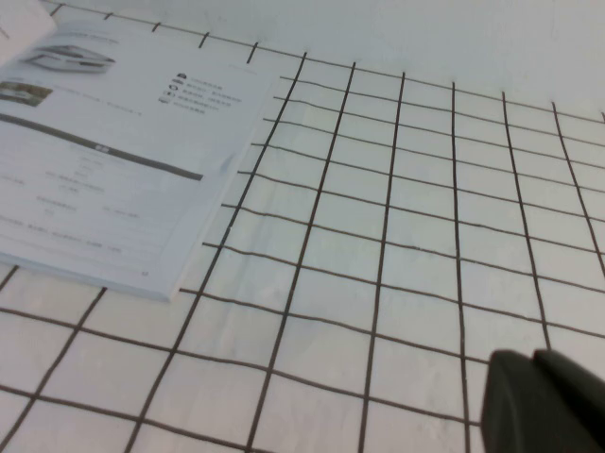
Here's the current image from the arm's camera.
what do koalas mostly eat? Koalas mostly eat eucalyptus leaves.
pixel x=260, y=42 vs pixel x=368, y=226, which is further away pixel x=260, y=42
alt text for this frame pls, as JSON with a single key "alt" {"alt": "Printed paper lying on a white surface marked with a black grid, with a dark gripper part at the lower right"}
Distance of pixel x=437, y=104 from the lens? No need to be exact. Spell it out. fifty-four centimetres
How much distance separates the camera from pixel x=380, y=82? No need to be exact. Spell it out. fifty-six centimetres
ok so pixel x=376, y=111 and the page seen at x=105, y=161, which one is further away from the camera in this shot pixel x=376, y=111
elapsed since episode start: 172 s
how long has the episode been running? 172 seconds
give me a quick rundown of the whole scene A white surface covered in black grid lines fills most of the view. Printed paper with text and small pictures lies on the left, and another white piece pokes in at the top left corner. A dark, blurry part, probably the gripper, shows at the bottom right.
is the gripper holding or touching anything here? No, it doesn't appear to be holding anything.
